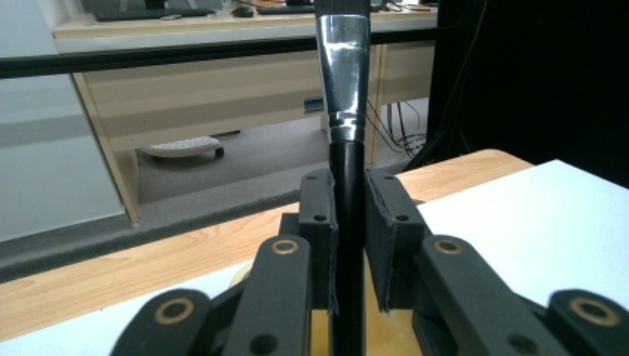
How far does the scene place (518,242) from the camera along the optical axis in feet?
1.08

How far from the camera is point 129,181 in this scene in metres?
1.39

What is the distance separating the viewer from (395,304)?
0.08 meters

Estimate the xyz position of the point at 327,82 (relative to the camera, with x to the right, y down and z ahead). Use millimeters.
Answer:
(4, -28, 94)

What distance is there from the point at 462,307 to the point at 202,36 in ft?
4.03

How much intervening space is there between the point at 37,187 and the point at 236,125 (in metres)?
0.74

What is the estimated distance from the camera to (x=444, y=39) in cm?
120.9

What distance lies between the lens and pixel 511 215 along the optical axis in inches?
14.43

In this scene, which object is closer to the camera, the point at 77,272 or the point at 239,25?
the point at 77,272

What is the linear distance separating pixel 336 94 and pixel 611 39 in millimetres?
1239

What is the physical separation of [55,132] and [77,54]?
45.7cm

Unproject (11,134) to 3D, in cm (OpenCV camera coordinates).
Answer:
(-97.4, -14.1, 102.5)

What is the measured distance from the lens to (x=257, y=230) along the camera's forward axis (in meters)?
0.38

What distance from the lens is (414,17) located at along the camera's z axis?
123.4 cm

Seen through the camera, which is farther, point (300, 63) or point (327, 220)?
point (300, 63)

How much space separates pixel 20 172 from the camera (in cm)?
108.9

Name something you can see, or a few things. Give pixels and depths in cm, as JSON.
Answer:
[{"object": "handle", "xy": [346, 223], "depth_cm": 9.2}]

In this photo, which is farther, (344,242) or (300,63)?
(300,63)
